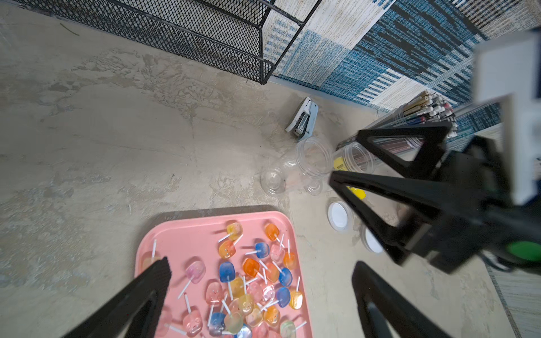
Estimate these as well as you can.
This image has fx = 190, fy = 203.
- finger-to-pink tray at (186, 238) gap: 18.0cm
